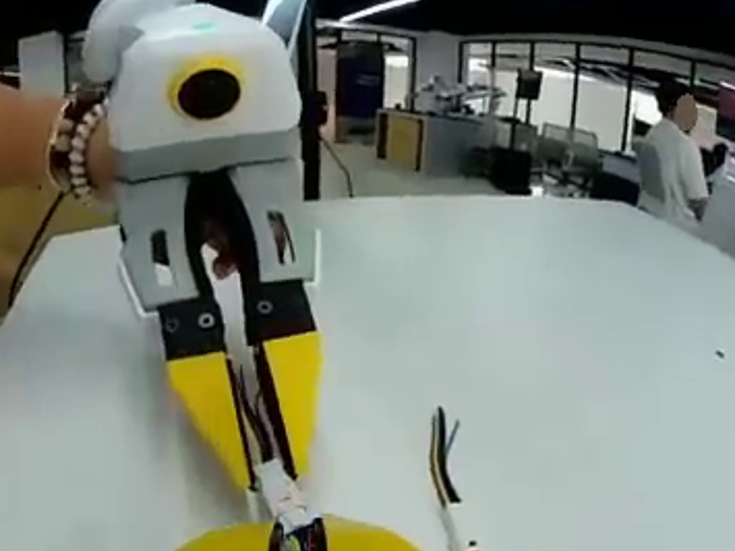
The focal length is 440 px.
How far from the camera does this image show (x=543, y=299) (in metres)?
0.381

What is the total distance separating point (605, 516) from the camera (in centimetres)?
16.4

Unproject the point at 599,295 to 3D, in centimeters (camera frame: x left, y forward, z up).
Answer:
(-23.9, 40.5, -1.3)

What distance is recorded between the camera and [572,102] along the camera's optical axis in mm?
5131

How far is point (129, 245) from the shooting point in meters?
0.152

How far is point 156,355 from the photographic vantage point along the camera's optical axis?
0.252m

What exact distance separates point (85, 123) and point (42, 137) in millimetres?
36

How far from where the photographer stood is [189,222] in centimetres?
17.0

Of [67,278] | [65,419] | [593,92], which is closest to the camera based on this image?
[65,419]

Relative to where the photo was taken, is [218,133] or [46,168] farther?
[46,168]

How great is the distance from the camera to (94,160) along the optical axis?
190 mm

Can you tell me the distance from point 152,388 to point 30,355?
111 millimetres

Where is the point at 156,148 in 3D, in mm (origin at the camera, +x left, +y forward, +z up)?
(78, 149, 51)

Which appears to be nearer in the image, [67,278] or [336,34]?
[67,278]

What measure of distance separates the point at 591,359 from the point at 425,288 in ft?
0.498

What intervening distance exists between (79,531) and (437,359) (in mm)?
226

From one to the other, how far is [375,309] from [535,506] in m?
0.193

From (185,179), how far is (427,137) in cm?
463.8

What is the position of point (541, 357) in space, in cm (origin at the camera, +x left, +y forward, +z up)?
(-12.5, 29.1, -5.4)

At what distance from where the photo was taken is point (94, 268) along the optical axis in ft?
1.229

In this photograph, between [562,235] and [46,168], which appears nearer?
[46,168]

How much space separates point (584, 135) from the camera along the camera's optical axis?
4609 millimetres

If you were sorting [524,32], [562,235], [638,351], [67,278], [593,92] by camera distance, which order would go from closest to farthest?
[638,351], [67,278], [562,235], [593,92], [524,32]
